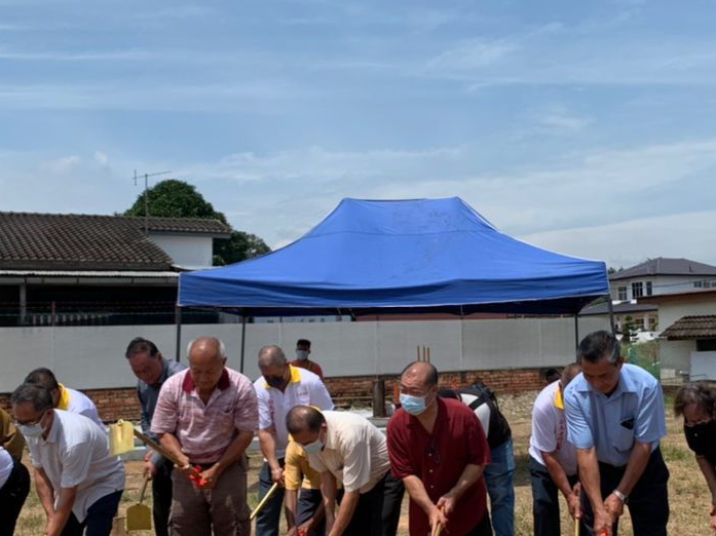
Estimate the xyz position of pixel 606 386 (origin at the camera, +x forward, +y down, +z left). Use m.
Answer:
(4.73, 0.58, -1.21)

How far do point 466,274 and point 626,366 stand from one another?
5.62m

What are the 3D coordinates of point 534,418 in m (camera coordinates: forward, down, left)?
(5.82, 0.90, -1.05)

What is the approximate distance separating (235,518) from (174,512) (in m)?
0.33

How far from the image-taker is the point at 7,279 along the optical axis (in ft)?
60.8

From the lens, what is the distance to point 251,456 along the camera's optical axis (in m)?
12.2

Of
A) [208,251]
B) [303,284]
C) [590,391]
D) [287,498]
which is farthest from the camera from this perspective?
[208,251]

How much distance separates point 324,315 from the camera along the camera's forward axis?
68.6 feet

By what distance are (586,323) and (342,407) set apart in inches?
246

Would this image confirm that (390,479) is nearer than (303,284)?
Yes

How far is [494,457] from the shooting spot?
6.62 m

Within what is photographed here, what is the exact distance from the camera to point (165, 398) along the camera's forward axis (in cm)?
566

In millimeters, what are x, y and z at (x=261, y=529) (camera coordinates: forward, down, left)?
(6705, 1768, 648)

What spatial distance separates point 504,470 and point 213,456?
2.14 metres

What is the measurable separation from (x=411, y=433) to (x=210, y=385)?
118cm

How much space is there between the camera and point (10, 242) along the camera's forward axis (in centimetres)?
2205

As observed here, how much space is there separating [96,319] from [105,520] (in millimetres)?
12874

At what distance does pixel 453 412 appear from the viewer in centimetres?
508

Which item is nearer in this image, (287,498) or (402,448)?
(402,448)

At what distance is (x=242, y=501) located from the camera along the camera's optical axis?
5476mm

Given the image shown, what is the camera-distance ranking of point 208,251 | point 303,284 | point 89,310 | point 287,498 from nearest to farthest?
1. point 287,498
2. point 303,284
3. point 89,310
4. point 208,251

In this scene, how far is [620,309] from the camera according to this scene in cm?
3326
